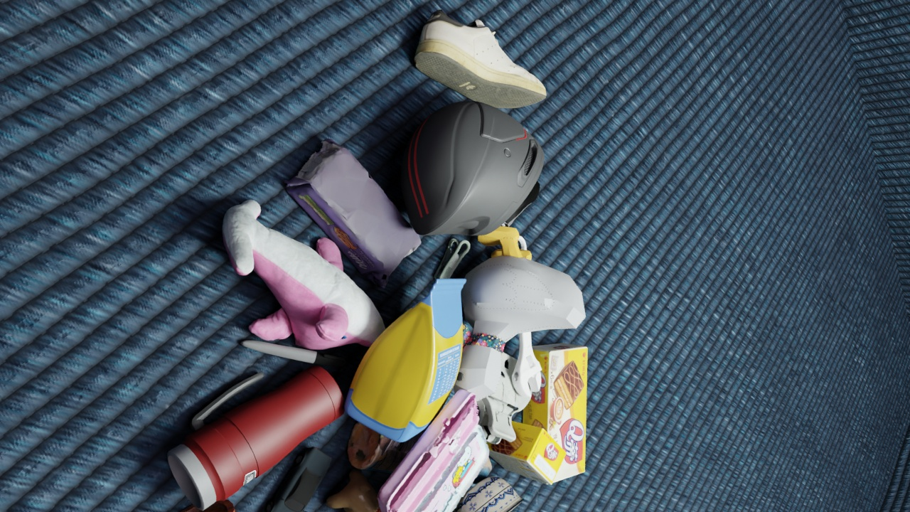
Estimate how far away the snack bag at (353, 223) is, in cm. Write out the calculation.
Edges: (307, 160), (400, 263)
True size parallel to the image plane ≈ 18.9 cm
Size in pixels = sqrt((400 - 307)^2 + (263 - 160)^2) = 139 px
Focal length ≈ 650 px
Distance from the camera = focal length * true size / size in pixels = 650 * 18.9 / 139 = 88.4 cm
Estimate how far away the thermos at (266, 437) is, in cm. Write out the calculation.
Edges: (179, 486), (334, 379)
True size parallel to the image plane ≈ 22.8 cm
Size in pixels = sqrt((334 - 179)^2 + (486 - 379)^2) = 188 px
Distance from the camera = focal length * true size / size in pixels = 650 * 22.8 / 188 = 78.8 cm
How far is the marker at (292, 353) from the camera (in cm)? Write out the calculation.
Edges: (240, 344), (343, 363)
True size parallel to the image plane ≈ 13.2 cm
Size in pixels = sqrt((343 - 240)^2 + (363 - 344)^2) = 105 px
Distance from the camera = focal length * true size / size in pixels = 650 * 13.2 / 105 = 81.7 cm
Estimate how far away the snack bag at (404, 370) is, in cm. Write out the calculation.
Edges: (463, 278), (375, 432)
True size parallel to the image plane ≈ 23.5 cm
Size in pixels = sqrt((463 - 375)^2 + (432 - 278)^2) = 177 px
Distance from the camera = focal length * true size / size in pixels = 650 * 23.5 / 177 = 86.3 cm
